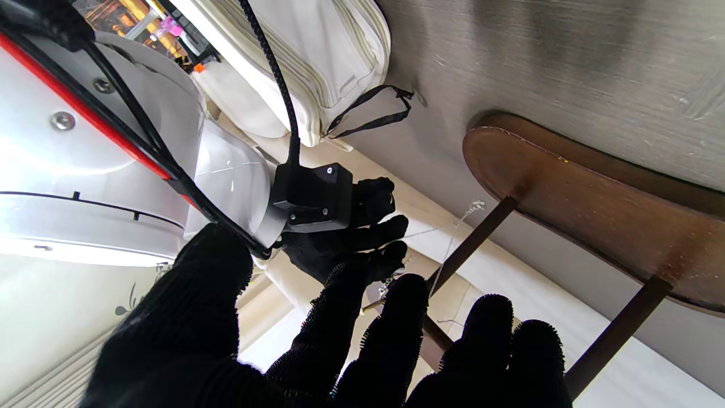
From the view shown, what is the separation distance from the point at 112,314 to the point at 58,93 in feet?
2.428

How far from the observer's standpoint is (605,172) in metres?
0.194

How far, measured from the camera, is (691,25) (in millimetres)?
114

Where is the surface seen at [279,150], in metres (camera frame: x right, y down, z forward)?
(-0.172, -0.151, 0.708)

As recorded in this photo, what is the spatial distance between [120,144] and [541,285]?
1.623 feet

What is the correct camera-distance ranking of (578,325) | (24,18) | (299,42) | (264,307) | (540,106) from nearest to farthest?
(24,18)
(540,106)
(299,42)
(578,325)
(264,307)

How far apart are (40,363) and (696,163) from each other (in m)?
1.008

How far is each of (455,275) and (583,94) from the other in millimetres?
342

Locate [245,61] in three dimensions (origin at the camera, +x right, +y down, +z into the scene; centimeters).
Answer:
(-9.0, -12.8, 25.5)

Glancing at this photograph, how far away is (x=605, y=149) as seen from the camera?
19.2cm

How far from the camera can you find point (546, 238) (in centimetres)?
35.3

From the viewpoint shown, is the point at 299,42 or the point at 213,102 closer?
the point at 299,42

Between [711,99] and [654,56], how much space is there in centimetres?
2.9

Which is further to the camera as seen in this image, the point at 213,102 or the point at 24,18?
the point at 213,102

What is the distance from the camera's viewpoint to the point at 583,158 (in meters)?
0.204

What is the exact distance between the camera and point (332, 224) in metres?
0.197

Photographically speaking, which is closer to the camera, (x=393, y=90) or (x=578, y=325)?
(x=393, y=90)

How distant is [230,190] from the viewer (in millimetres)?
185

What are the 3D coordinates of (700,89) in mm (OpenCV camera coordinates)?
(147, -54, 128)

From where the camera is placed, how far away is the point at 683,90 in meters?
0.134

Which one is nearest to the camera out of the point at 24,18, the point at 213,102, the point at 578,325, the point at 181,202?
the point at 24,18

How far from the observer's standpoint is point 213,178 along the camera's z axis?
18.1cm

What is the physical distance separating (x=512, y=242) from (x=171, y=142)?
1.426ft
